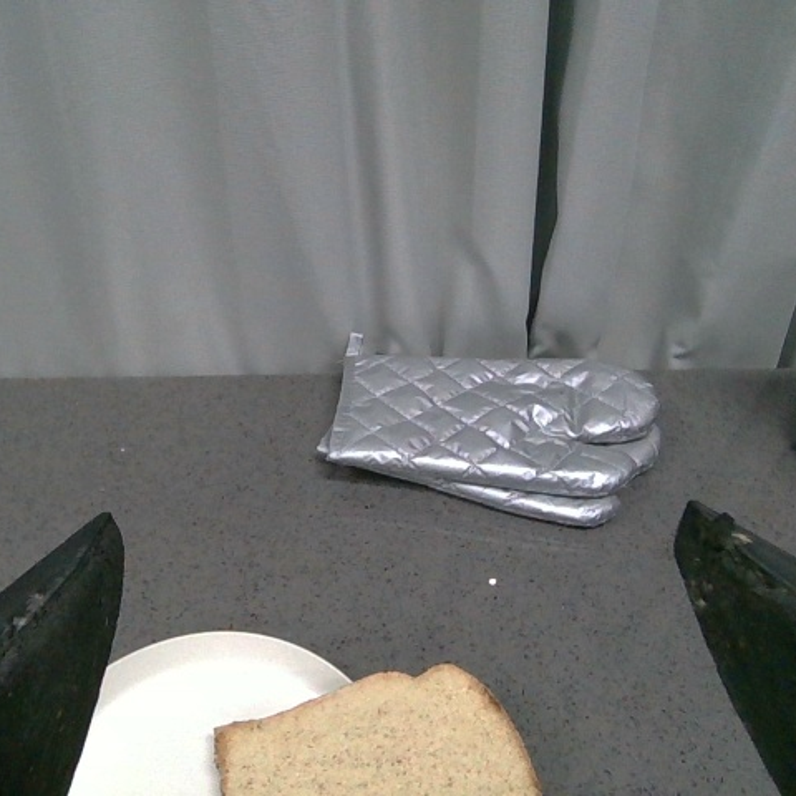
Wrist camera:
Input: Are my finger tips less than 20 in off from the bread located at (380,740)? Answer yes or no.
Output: Yes.
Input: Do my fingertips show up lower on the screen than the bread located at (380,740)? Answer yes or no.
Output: No.
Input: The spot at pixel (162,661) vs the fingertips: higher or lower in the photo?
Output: Lower.
